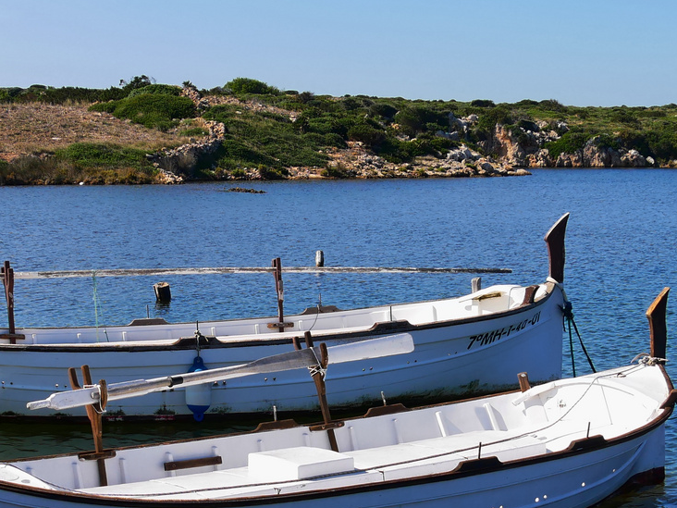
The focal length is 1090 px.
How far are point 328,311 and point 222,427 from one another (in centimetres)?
496

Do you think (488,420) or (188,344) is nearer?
(488,420)

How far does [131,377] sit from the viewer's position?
70.7 feet

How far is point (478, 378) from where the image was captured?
24241mm

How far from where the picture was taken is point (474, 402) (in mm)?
17984

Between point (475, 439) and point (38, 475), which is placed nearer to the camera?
point (38, 475)

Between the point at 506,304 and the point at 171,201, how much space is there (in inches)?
2099

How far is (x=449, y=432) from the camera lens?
57.4 feet

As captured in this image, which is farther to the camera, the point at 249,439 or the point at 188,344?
the point at 188,344

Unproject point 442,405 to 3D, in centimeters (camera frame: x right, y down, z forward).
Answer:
(171, 249, 1769)

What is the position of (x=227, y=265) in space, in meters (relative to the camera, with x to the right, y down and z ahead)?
(-4.73, 0.50, 46.09)

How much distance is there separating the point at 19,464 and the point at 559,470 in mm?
7550

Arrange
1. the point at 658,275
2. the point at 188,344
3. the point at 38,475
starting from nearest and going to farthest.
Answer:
1. the point at 38,475
2. the point at 188,344
3. the point at 658,275

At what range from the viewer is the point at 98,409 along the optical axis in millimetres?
14408

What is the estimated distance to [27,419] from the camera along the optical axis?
71.9 feet

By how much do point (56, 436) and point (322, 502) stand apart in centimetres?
929

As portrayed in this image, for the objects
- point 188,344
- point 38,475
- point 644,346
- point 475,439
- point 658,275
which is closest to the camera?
point 38,475

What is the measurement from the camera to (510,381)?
25.0 metres

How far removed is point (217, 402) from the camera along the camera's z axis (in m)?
22.0

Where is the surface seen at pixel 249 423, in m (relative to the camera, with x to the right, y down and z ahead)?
(-1.84, 3.49, 22.14)

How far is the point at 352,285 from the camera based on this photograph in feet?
130

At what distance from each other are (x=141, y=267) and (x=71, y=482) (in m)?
30.1

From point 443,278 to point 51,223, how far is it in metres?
27.6
